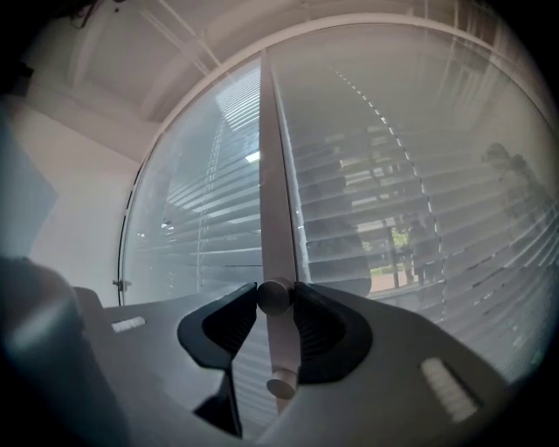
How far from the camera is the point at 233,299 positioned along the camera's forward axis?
74mm

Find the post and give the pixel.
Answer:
(276, 202)

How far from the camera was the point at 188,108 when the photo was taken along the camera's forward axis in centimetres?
67.3

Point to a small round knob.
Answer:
[274, 295]

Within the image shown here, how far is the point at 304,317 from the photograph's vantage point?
0.081m

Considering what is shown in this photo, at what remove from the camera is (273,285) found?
103mm
